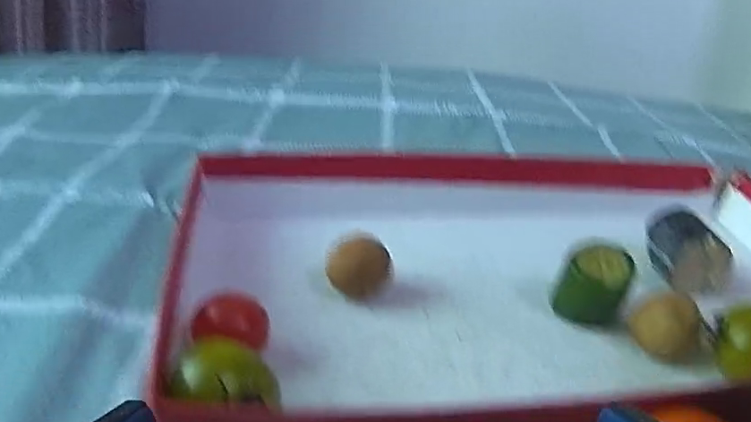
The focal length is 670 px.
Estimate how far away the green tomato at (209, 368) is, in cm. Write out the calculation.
Physical size: about 2.9 cm
Edge pixels: (175, 366), (273, 374)
Size in pixels = sqrt((273 - 175)^2 + (374 - 366)^2) = 98 px
Depth = focal length * physical size / size in pixels = 670 * 2.9 / 98 = 19.8 cm
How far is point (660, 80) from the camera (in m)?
1.118
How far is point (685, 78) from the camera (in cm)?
110.3
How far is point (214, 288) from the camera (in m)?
0.279
